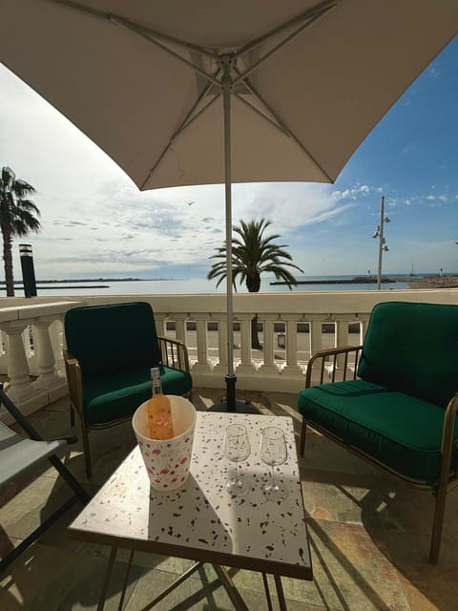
Input: Please work out how wide the green back cushion at pixel 113,337 is.
[A] 34.2 cm
[B] 54.9 cm
Output: [B] 54.9 cm
Input: Which one is less deep in the scene, the green seat cushion at pixel 128,392 or the wine glass at pixel 274,459?
[A] the wine glass
[B] the green seat cushion
Output: [A] the wine glass
Input: Sanity check: how long is the wine glass at pixel 274,459 really?
[A] 14.5 cm
[B] 10.1 cm
[C] 20.7 cm
Output: [C] 20.7 cm
Input: Is the green seat cushion at pixel 128,392 or the white ice bucket the larger object?
[A] the white ice bucket
[B] the green seat cushion
Output: [B] the green seat cushion
Input: How wide is the wine bottle, for grasping purposes?
[A] 0.7 cm
[B] 1.5 cm
[C] 6.5 cm
[D] 3.1 cm
Output: [C] 6.5 cm
